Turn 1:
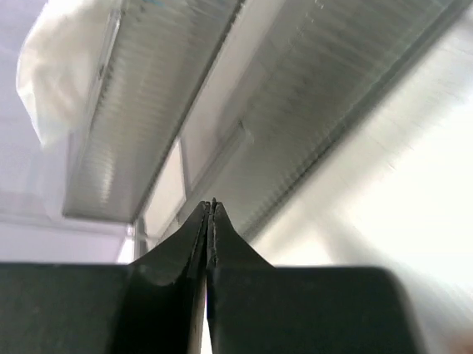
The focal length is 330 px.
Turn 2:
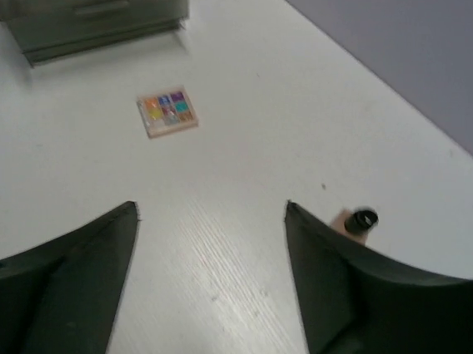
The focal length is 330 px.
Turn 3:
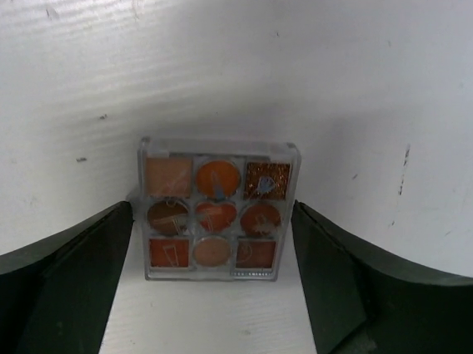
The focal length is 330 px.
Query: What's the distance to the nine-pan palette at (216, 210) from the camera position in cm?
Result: 14.6
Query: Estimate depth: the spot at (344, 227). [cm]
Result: 16.6
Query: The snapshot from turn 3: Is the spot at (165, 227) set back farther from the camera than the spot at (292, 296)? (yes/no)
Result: no
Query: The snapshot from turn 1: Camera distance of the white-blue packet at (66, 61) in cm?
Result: 18.9
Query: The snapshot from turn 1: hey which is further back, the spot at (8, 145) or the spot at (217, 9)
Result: spot at (8, 145)
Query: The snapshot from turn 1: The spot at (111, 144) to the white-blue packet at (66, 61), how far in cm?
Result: 5.6
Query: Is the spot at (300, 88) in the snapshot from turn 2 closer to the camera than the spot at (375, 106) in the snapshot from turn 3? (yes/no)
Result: no
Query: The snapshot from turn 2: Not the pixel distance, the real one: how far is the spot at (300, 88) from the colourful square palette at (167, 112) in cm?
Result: 20.9
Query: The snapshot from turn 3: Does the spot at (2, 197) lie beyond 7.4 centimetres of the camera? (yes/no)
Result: yes
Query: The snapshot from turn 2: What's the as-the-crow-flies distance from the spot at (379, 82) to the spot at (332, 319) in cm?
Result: 52.4
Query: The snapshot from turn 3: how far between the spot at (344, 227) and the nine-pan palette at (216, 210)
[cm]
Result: 6.7
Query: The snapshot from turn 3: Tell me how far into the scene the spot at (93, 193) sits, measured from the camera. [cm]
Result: 14.4
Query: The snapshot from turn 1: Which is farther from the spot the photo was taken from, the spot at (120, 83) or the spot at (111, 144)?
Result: spot at (111, 144)
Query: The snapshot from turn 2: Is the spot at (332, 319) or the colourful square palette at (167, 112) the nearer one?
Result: spot at (332, 319)
